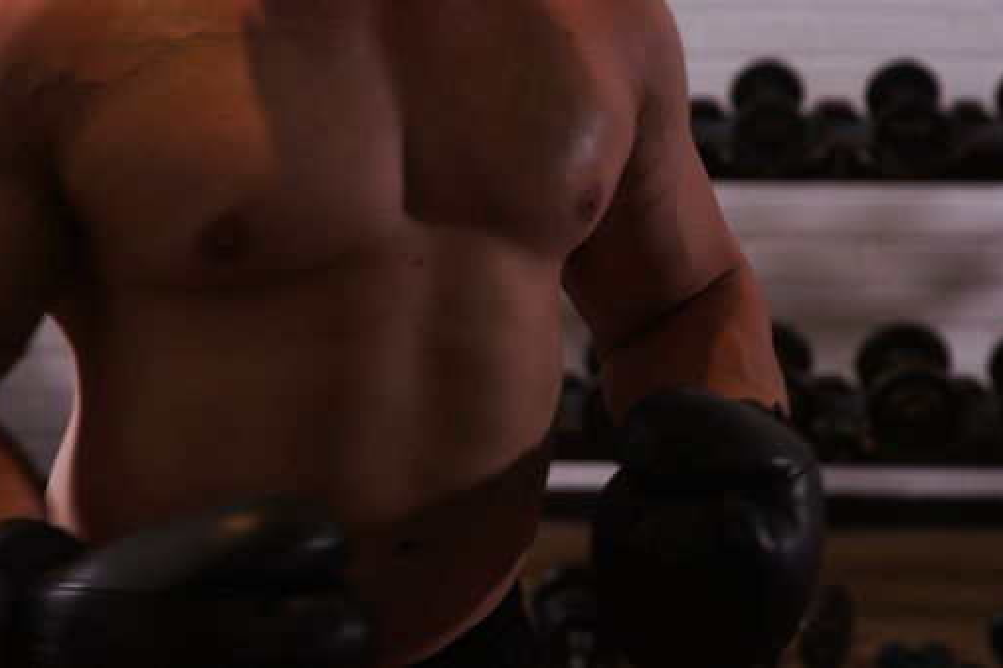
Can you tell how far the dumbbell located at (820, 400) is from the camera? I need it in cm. 321.8 cm.
